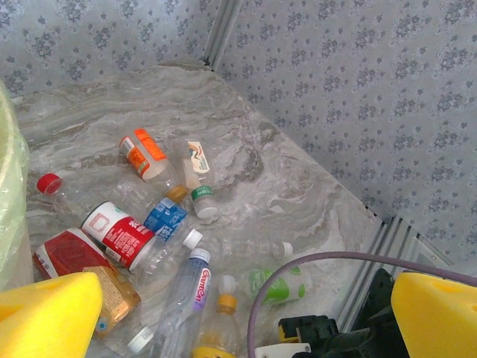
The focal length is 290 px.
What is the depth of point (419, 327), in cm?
8.0
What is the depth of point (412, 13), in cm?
59.6
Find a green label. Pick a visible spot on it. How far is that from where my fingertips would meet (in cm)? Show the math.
Where the fingertips would meet: at (246, 289), depth ≈ 9.3 cm
Green label: at (204, 190), depth ≈ 53.6 cm
Forward = object depth − fingertip depth = 53.6 − 9.3 = 44.3 cm
Right of the fingertips ≈ -7.0 cm
Down from the fingertips ≈ -1.5 cm
Distance = √(forward² + right² + down²) = √(44.3² + (-7.0)² + (-1.5)²) = 44.9 cm
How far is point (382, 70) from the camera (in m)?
0.673
